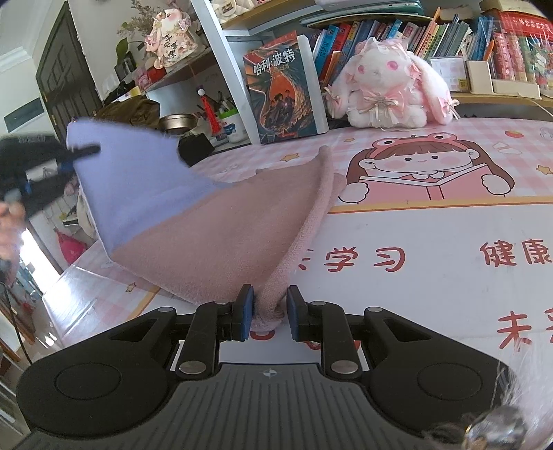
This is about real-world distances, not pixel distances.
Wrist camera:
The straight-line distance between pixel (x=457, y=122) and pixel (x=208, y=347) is 49.8 cm.
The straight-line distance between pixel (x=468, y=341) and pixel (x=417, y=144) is 30.3 cm.
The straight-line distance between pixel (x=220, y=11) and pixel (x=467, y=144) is 59.3 cm.
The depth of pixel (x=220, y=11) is 44.6 cm.
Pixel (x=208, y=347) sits 6.4 cm from the camera.
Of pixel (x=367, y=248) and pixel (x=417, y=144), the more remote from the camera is pixel (x=417, y=144).
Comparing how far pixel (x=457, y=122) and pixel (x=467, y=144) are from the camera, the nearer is pixel (x=467, y=144).
